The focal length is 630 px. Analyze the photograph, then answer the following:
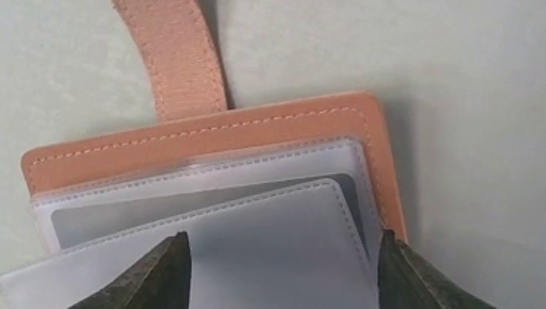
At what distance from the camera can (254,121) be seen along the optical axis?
152 mm

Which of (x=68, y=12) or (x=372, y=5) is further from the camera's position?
(x=68, y=12)

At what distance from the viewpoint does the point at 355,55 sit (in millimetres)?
157

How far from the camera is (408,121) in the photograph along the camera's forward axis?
156mm

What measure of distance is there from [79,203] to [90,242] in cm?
1.1

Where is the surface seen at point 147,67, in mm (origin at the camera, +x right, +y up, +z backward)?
(-34, 23, -171)

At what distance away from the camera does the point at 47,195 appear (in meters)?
0.162

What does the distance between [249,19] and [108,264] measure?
0.234 ft

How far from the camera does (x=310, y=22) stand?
0.522 feet

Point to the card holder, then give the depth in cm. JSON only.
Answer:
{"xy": [249, 129], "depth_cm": 15.2}

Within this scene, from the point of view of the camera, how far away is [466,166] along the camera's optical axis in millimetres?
154

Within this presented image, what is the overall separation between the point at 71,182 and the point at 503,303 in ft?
0.379

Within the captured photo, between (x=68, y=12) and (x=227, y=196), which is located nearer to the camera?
(x=227, y=196)

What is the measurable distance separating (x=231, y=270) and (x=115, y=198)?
0.034 metres

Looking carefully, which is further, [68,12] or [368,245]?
[68,12]

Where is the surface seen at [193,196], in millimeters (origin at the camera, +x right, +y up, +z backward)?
(-19, -10, -153)

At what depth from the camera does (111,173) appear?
161 millimetres

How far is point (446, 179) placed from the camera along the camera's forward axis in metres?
0.156
